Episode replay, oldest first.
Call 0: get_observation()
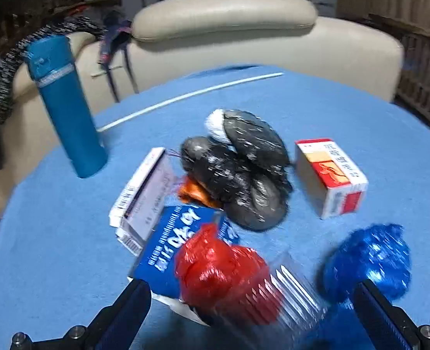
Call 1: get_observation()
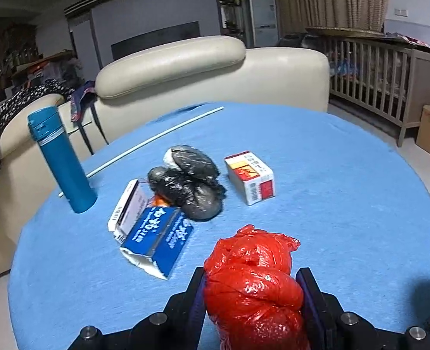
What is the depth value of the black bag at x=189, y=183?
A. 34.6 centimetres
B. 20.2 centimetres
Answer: A
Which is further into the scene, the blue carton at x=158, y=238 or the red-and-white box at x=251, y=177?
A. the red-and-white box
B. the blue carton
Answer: A
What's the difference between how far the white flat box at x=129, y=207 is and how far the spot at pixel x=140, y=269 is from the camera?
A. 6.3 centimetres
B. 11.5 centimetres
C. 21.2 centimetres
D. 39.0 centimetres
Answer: A
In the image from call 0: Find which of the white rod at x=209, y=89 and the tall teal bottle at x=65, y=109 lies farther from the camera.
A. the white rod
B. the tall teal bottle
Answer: A
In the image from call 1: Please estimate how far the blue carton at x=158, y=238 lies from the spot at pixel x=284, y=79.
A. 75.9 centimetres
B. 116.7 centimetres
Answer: A
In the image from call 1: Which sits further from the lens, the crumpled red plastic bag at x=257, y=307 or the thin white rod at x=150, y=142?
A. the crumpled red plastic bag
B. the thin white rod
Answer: B
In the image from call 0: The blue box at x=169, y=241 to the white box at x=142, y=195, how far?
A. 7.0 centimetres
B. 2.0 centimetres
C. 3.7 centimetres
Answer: A
